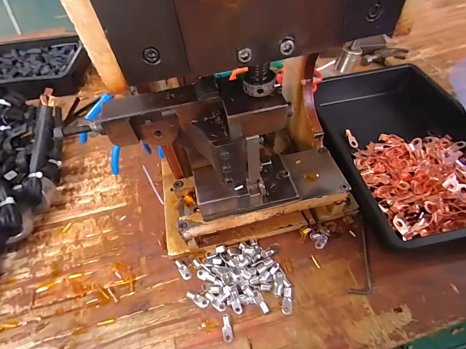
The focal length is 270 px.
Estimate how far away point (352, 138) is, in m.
0.519
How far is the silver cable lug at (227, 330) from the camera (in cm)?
34.3
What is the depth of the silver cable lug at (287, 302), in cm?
35.6
